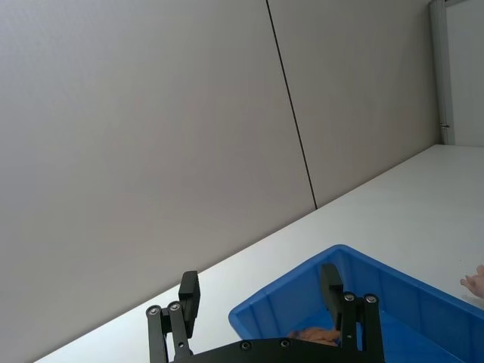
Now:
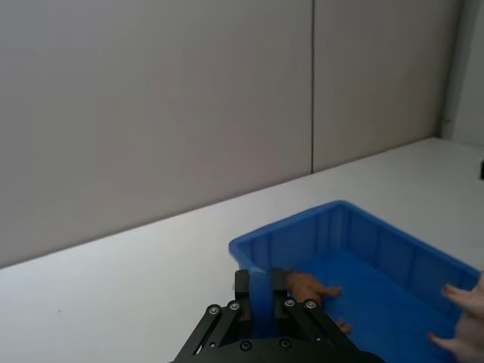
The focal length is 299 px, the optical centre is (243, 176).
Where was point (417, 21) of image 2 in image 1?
[388, 41]
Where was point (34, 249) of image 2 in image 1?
[53, 340]
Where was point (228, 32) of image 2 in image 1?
[202, 98]
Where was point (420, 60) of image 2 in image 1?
[402, 76]
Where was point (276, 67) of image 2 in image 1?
[256, 118]
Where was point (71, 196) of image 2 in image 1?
[81, 282]
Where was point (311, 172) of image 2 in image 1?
[316, 207]
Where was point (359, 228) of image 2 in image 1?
[361, 272]
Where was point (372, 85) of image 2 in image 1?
[357, 110]
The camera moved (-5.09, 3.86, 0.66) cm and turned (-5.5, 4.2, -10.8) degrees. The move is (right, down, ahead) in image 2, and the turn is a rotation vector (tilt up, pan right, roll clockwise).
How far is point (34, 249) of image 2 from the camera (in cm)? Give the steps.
In image 1: (53, 340)
Lens distortion: small
With the camera's turn undone = (53, 340) rotated by (5.5, -4.2, 10.8) degrees = (4, 272)
Shift in x = 4 − 34 = -30 px
Pixels from centre = 4 − 243 = -239 px
Depth = (focal length × move right − pixels from centre × move ahead) / shift = (299 × (-5.09) − (-239) × 0.66) / (-30) = (-1521.91 − (-157.74)) / (-30) = -1364.17 / (-30) = 45.5 cm
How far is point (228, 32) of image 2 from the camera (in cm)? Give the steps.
In image 1: (202, 98)
Lens distortion: small
With the camera's turn undone = (202, 98) rotated by (5.5, -4.2, 10.8) degrees = (197, 57)
Shift in x = 197 − 228 = -31 px
Pixels from centre = 197 − 243 = -46 px
Depth = (focal length × move right − pixels from centre × move ahead) / shift = (299 × (-5.09) − (-46) × 0.66) / (-31) = (-1521.91 − (-30.36)) / (-31) = -1491.55 / (-31) = 48.1 cm
